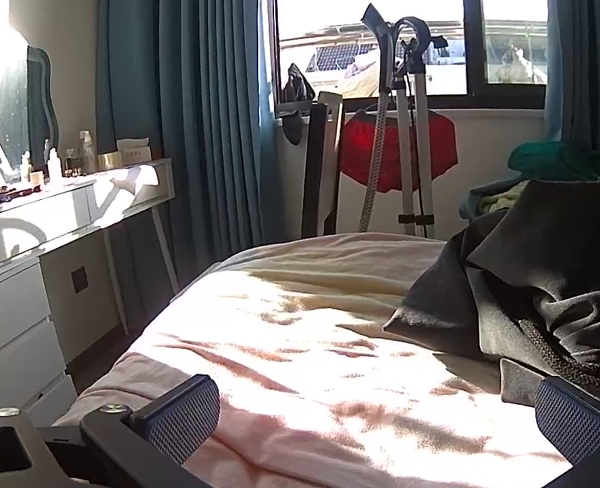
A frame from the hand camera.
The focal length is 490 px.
At which pixel can you see the bed sheet, and how far away, in millimetres? (x=321, y=351), 520 mm
Find a white dresser. Give the pixel, then the depth in millimetres. (x=11, y=278), 1137 mm
Which sits closer to the camera, the spot at pixel (x=188, y=107) or the spot at pixel (x=453, y=266), in this frame? The spot at pixel (x=453, y=266)
Of the two, the spot at pixel (x=76, y=81) and the spot at pixel (x=597, y=385), which is closest to the camera? The spot at pixel (x=597, y=385)
